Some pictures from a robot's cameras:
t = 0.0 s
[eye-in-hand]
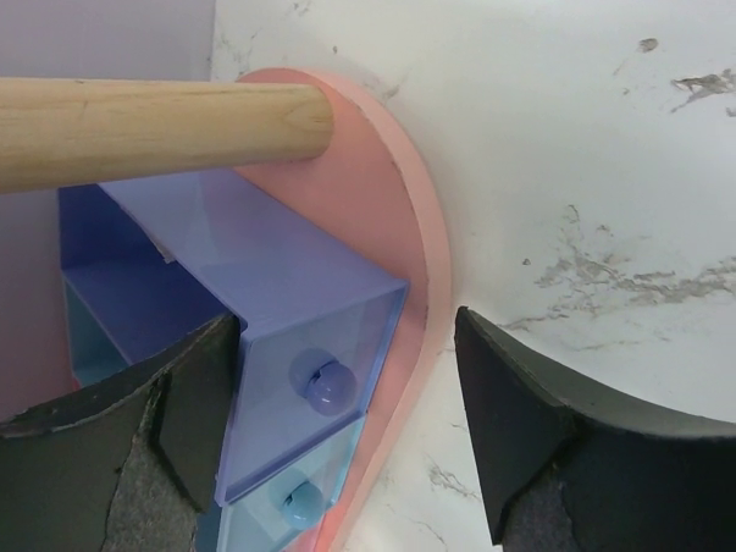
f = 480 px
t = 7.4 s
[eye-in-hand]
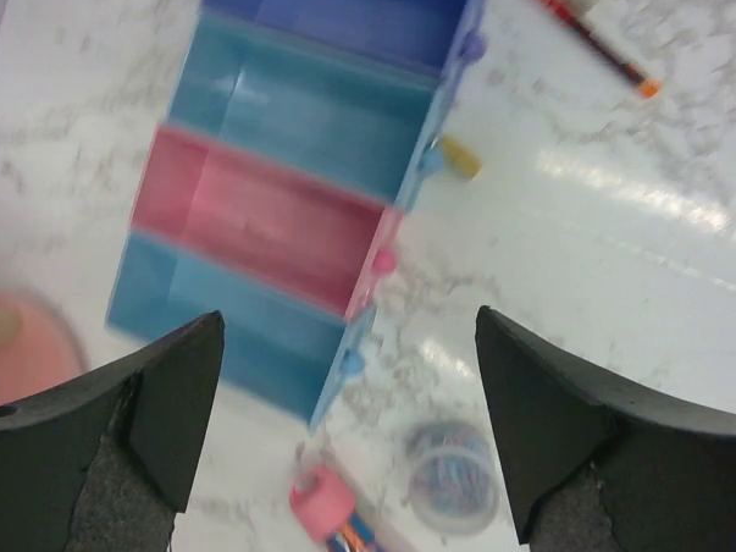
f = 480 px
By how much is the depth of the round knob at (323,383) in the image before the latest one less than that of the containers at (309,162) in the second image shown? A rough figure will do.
20 cm

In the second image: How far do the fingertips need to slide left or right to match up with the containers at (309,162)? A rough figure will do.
left by 3 cm

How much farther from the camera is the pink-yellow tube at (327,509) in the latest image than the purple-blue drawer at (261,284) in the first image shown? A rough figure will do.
19 cm

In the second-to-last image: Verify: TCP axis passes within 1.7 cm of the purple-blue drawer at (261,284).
no

